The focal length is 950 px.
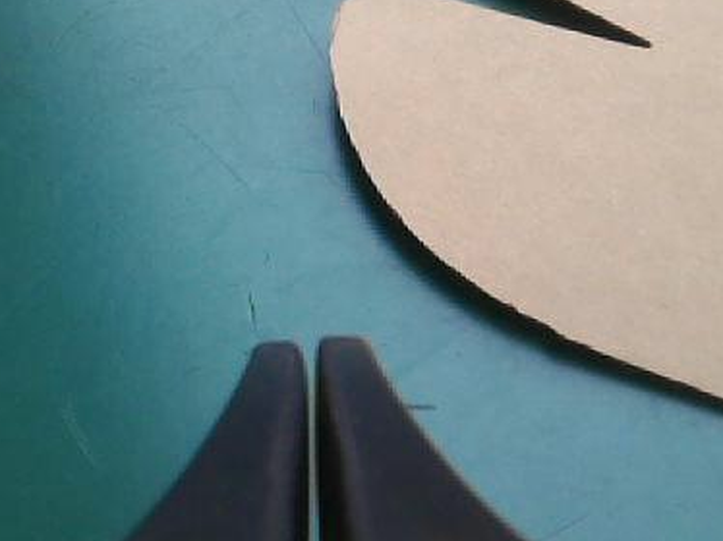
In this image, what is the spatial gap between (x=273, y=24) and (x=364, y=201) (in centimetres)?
7.0

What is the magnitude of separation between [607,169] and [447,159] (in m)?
0.05

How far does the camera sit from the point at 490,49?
292 mm

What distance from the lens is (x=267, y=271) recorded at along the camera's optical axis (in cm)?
26.3

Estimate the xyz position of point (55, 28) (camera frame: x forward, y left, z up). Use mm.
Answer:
(292, 97, 77)

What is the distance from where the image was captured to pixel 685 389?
0.26 m

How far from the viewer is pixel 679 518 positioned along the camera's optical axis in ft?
0.80

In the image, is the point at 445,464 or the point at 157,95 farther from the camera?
the point at 157,95

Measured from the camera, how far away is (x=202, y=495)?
83 millimetres

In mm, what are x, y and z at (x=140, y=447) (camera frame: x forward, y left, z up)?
(242, 55, -44)

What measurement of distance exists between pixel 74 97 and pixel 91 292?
0.07 m

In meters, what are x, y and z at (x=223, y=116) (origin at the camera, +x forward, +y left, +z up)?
(0.282, 0.041, 0.046)

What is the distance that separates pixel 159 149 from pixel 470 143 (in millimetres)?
91

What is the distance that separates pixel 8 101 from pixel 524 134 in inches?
6.10

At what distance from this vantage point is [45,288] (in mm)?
258

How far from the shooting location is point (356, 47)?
290 millimetres

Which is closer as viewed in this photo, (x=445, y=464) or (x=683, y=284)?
(x=445, y=464)

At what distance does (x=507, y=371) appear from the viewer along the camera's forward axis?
0.26 meters

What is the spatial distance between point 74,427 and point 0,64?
0.387 feet

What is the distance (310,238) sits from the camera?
0.877 ft

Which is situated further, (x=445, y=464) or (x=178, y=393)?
(x=178, y=393)
